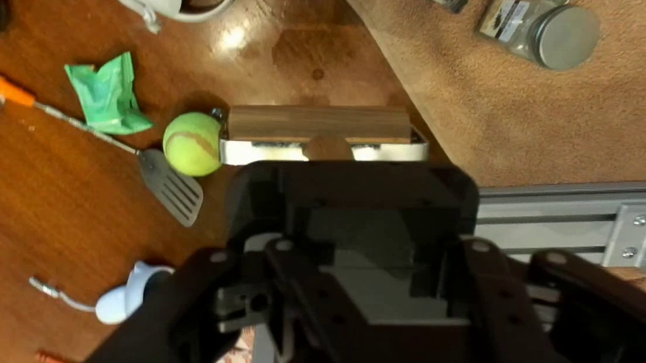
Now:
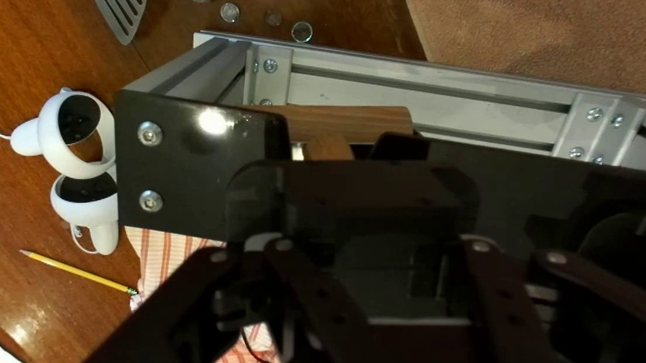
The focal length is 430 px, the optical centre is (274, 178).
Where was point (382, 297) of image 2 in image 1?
moved
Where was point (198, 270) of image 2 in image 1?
on the gripper
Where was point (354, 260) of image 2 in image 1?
moved
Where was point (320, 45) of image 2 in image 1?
hidden
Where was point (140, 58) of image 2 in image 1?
[199, 226]
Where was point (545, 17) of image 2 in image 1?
[576, 135]
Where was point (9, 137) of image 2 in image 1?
[94, 308]
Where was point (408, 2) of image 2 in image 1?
[441, 143]
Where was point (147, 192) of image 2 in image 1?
out of view
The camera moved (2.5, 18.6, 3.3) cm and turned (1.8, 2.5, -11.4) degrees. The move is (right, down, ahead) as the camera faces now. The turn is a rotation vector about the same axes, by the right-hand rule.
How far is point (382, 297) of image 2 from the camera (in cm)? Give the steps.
Match in image 1: it moved, so can't triangulate
Depth ≈ 13.6 cm
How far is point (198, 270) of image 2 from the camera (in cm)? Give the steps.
Match in image 1: it moves with the camera, so can't triangulate
Depth ≈ 11.1 cm
